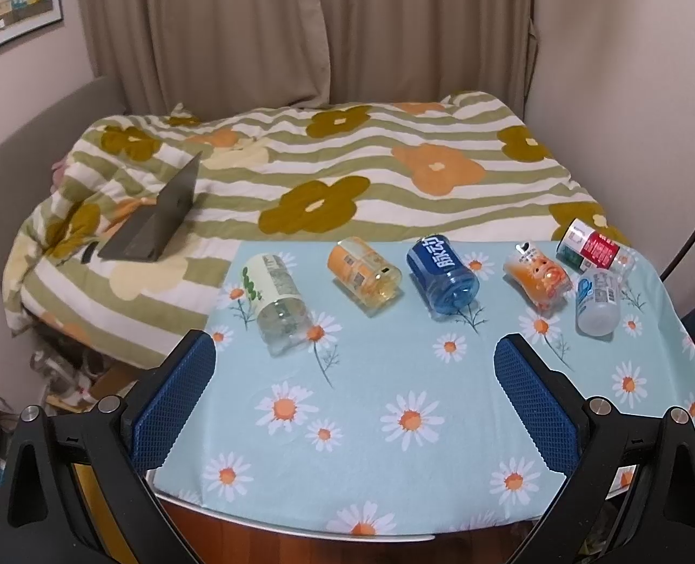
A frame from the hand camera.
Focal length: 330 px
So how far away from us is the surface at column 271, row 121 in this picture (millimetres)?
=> 1259 millimetres.
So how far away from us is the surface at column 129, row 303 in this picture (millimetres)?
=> 711 millimetres.
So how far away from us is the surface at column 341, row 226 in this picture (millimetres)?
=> 771 millimetres.
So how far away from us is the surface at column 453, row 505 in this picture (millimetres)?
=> 255 millimetres.
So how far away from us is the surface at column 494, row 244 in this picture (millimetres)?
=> 478 millimetres.
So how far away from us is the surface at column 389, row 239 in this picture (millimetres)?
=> 731 millimetres.
